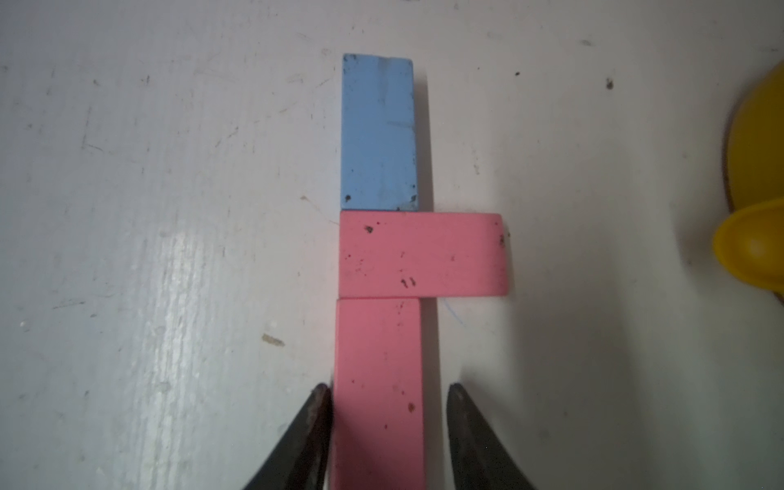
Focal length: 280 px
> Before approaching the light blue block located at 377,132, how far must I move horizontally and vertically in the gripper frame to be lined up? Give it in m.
To center the light blue block located at 377,132 on the tool axis, the gripper moves 0.006 metres to the left and 0.076 metres up.
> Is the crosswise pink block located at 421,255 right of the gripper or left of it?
In the photo, the crosswise pink block located at 421,255 is found to the right of the gripper.
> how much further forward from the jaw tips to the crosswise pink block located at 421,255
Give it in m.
The forward distance from the fingertips along the tool axis to the crosswise pink block located at 421,255 is 0.020 metres.
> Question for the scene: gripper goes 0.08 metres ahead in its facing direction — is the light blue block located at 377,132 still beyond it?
no
